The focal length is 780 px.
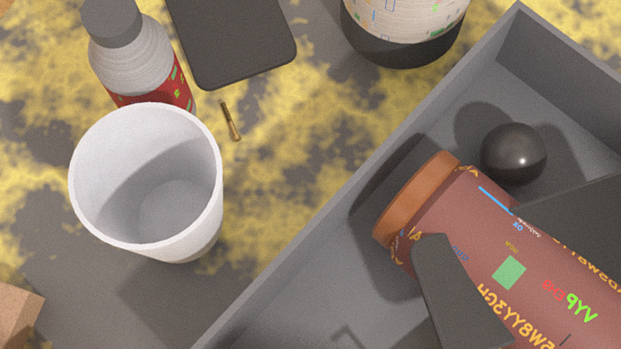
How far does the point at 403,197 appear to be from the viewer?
444mm

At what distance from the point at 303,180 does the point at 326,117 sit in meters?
0.05

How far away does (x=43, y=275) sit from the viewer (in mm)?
509

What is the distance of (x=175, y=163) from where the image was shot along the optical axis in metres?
0.50

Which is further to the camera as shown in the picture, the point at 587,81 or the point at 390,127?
the point at 390,127

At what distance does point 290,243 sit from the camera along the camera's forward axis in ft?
1.43

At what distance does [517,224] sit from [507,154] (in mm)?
62

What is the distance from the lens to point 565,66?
19.25 inches

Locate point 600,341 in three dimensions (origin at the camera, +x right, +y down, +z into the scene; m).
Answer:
(0.154, 0.089, 0.412)

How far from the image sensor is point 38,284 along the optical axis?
0.51 meters

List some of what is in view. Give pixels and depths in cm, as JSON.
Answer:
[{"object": "bolt", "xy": [230, 122], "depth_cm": 53.3}, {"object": "cup", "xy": [150, 182], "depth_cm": 51.1}, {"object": "jar", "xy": [504, 258], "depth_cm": 42.7}, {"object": "bottle", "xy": [134, 55], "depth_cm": 42.8}]

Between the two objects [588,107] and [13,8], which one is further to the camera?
[13,8]

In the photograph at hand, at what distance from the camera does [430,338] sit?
0.49 meters

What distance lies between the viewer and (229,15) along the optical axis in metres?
0.56

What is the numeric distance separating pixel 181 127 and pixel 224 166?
0.09m

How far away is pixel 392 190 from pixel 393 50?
0.09m

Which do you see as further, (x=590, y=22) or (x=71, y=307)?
(x=590, y=22)

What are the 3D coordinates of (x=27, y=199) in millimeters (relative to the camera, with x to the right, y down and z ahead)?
(-191, 17, 525)
